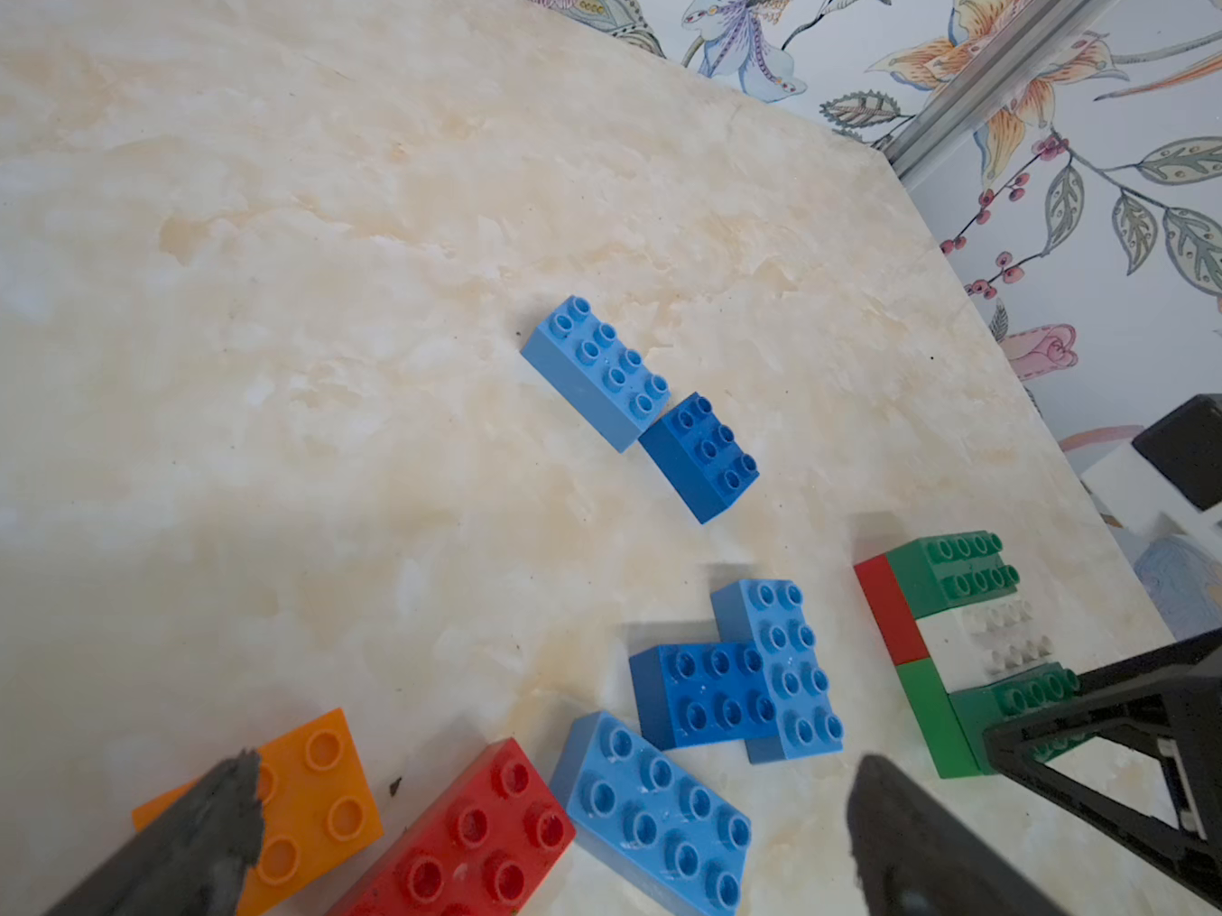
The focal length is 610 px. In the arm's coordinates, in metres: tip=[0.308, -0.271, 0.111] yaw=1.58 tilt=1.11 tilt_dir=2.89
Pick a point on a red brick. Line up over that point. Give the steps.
Red brick: at (449, 868)
Where the gripper would land: (406, 826)
Error right in the image ~ 0.010 m
Error up in the image ~ -0.009 m
Image right, in the arm's axes = (cos(yaw), sin(yaw)) = (cos(1.58), sin(1.58)) = (-0.009, 1.000)
Image up, in the arm's axes = (-sin(yaw), cos(yaw)) = (-1.000, -0.009)
Move = error right * image right + error up * image up = 0.010 * (-0.009, 1.000) + (-0.009) * (-1.000, -0.009) = (0.009, 0.010) m
Goal = tip + move = (0.308, -0.271) + (0.009, 0.010) = (0.317, -0.261) m
Length of the move = sqrt(0.009**2 + 0.010**2) = 0.013 m
Already lined up (within 0.02 m)? 0.013 < 0.02, so yes
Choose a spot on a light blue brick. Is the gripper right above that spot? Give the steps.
Light blue brick: at (655, 822)
Where the gripper would land: (406, 826)
Error right in the image ~ 0.071 m
Error up in the image ~ 0.002 m
Image right, in the arm's axes = (cos(yaw), sin(yaw)) = (cos(1.58), sin(1.58)) = (-0.009, 1.000)
Image up, in the arm's axes = (-sin(yaw), cos(yaw)) = (-1.000, -0.009)
Move = error right * image right + error up * image up = 0.071 * (-0.009, 1.000) + 0.002 * (-1.000, -0.009) = (-0.003, 0.071) m
Goal = tip + move = (0.308, -0.271) + (-0.003, 0.071) = (0.305, -0.200) m
Length of the move = sqrt((-0.003)**2 + 0.071**2) = 0.071 m
Lined up (within 0.02 m)? 0.071 >= 0.02, so no
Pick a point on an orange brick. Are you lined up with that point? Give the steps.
Orange brick: at (314, 811)
Where the gripper would land: (406, 826)
Error right in the image ~ -0.025 m
Error up in the image ~ 0.002 m
Image right, in the arm's axes = (cos(yaw), sin(yaw)) = (cos(1.58), sin(1.58)) = (-0.009, 1.000)
Image up, in the arm's axes = (-sin(yaw), cos(yaw)) = (-1.000, -0.009)
Move = error right * image right + error up * image up = -0.025 * (-0.009, 1.000) + 0.002 * (-1.000, -0.009) = (-0.002, -0.025) m
Goal = tip + move = (0.308, -0.271) + (-0.002, -0.025) = (0.306, -0.296) m
Length of the move = sqrt((-0.002)**2 + (-0.025)**2) = 0.025 m
Lined up (within 0.02 m)? 0.025 >= 0.02, so no
